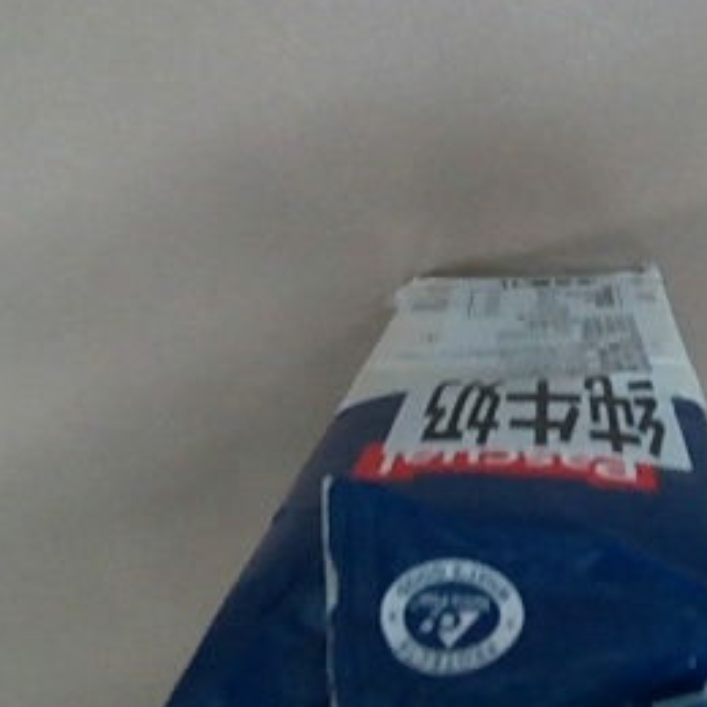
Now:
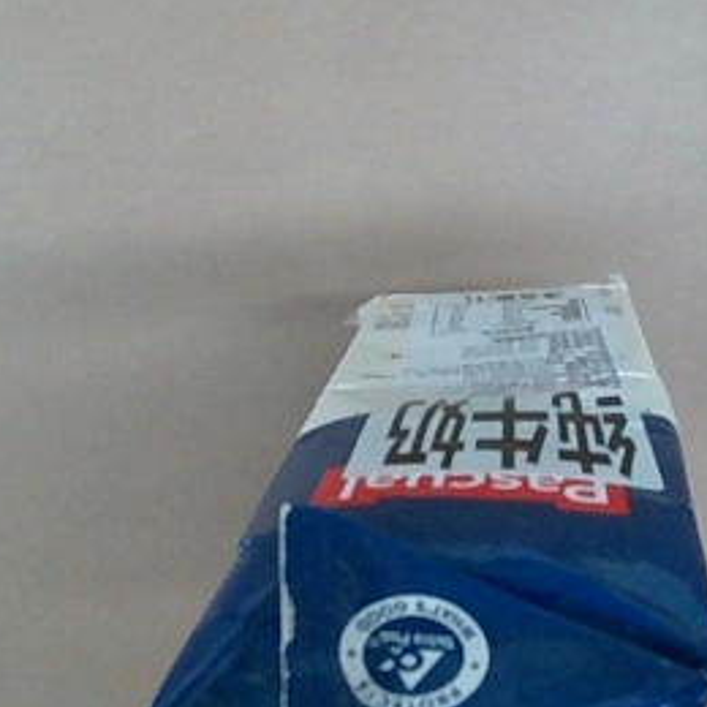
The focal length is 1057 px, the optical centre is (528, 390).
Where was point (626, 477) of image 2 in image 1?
moved
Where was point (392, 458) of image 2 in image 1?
moved
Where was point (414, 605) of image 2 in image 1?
moved
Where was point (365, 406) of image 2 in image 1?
moved
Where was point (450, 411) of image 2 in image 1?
moved
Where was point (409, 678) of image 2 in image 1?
moved
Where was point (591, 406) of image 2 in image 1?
moved
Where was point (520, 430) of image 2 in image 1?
moved
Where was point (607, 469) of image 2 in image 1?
moved
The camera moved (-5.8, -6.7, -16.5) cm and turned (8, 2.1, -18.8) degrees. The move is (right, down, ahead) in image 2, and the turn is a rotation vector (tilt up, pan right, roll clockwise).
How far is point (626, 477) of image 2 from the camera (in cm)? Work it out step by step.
Match in image 1: it moved, so can't triangulate
Depth by eye ≈ 17.6 cm
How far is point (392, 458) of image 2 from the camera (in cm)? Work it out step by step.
Match in image 1: it moved, so can't triangulate
Depth by eye ≈ 18.1 cm
